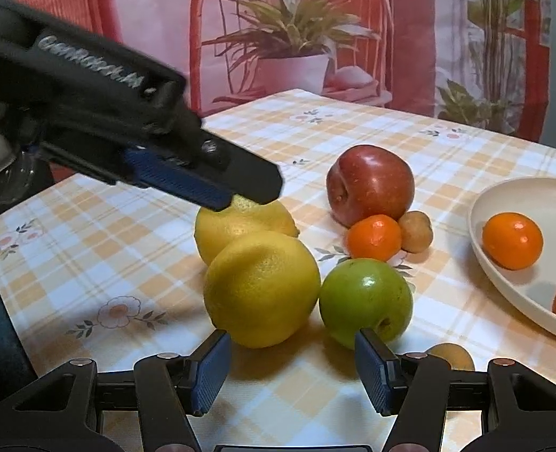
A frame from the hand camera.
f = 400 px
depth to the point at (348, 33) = 72.1 centimetres
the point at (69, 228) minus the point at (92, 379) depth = 26.8 centimetres
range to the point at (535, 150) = 40.6 centimetres
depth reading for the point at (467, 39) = 76.6 centimetres
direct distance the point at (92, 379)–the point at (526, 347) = 20.2 centimetres
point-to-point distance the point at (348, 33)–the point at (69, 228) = 63.5 centimetres
